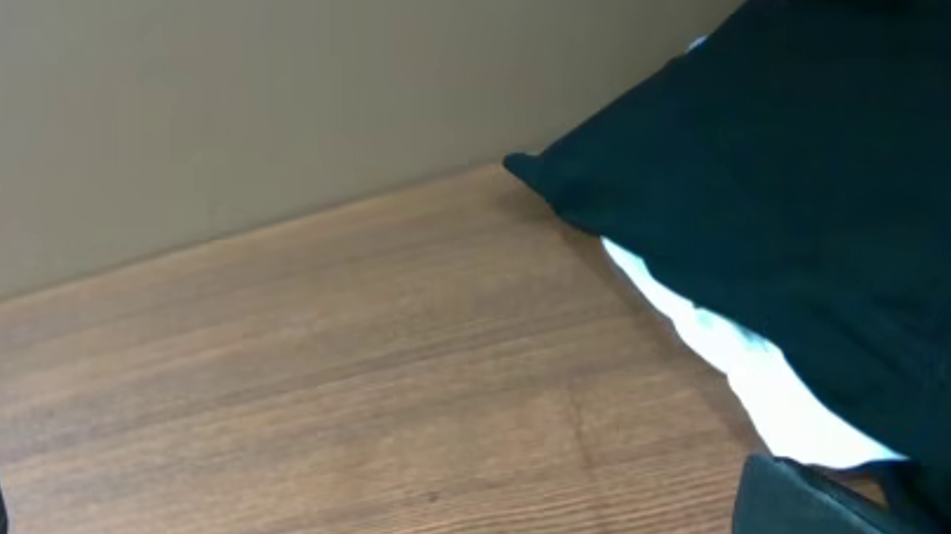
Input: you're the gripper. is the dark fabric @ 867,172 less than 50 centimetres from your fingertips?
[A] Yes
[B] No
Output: [A] Yes
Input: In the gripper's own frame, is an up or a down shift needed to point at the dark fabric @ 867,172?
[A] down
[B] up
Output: [A] down
